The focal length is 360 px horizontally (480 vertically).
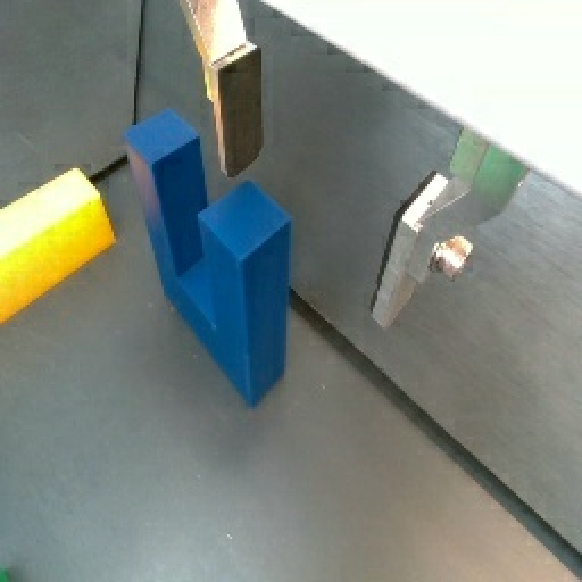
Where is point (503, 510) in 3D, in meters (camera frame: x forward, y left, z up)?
(0.196, -0.122, -0.091)

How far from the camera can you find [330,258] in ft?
0.81

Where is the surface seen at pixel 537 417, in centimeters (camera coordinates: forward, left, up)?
(18.8, -13.5, -5.0)

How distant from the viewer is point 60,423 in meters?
0.21

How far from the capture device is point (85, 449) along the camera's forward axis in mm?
206

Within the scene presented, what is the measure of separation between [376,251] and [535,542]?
0.486 feet

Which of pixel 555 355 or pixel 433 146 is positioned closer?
pixel 555 355

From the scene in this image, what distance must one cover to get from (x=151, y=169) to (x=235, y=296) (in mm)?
67

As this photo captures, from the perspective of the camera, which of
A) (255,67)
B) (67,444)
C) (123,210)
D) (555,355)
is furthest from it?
(123,210)

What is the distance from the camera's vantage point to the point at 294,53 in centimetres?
26.6

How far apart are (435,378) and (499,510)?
62 mm

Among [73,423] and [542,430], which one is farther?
[73,423]

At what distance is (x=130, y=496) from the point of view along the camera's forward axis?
19.4cm

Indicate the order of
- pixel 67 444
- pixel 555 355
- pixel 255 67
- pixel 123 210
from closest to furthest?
pixel 255 67 < pixel 555 355 < pixel 67 444 < pixel 123 210

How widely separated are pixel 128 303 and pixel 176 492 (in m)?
0.11

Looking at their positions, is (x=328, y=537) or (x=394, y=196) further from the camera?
(x=394, y=196)

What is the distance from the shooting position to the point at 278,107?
10.65 inches

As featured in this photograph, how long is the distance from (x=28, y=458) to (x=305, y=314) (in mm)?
182

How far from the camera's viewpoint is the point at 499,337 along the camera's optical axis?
19.8cm

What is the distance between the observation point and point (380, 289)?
0.13m

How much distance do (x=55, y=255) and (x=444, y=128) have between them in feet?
0.90

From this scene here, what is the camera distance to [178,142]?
0.612 ft

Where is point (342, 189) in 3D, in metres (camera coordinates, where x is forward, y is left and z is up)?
(0.245, -0.040, 0.054)
